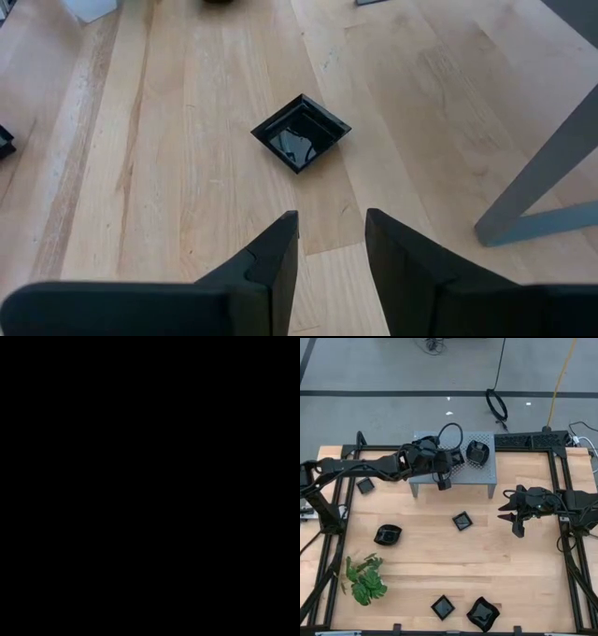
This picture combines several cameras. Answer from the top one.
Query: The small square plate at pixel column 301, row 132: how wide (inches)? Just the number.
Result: 2.4
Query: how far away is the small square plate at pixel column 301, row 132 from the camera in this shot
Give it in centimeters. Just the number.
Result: 26.7
